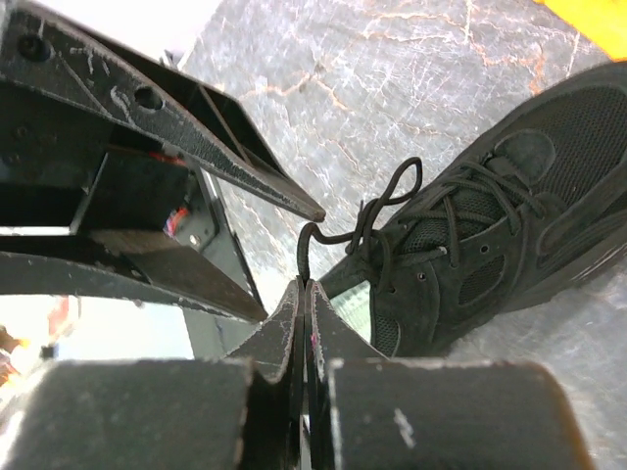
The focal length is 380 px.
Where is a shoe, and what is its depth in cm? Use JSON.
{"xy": [521, 220], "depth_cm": 17.4}
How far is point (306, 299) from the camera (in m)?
0.122
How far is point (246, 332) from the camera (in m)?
0.395
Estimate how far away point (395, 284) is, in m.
0.182
